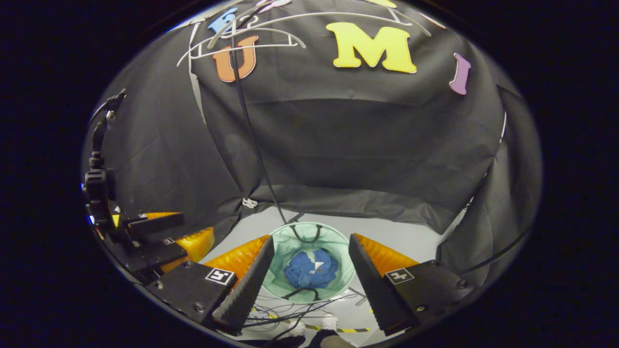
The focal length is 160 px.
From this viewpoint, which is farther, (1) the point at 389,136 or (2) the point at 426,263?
(1) the point at 389,136

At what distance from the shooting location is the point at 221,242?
0.990 m

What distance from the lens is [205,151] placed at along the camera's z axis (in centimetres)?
80.7

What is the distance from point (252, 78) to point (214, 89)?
276mm

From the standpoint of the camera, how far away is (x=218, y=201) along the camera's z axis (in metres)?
1.040

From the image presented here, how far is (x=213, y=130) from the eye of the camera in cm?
78.2

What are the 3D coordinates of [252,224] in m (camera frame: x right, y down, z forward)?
(-0.452, 0.411, 1.084)

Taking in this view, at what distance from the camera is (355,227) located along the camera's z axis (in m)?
1.004

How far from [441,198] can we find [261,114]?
1.285m

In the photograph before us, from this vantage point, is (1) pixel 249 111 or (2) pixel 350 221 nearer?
(1) pixel 249 111

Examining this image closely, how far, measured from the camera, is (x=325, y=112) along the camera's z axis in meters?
0.604

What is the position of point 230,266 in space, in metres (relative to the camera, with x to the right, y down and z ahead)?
(-0.063, 0.079, 0.089)

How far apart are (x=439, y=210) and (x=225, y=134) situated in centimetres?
158.5

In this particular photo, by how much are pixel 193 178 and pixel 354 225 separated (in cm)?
118.2

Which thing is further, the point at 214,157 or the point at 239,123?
the point at 214,157

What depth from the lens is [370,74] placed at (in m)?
0.440

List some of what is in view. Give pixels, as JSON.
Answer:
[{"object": "laundry hamper", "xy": [290, 241]}]

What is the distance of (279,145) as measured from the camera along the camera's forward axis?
76.6cm
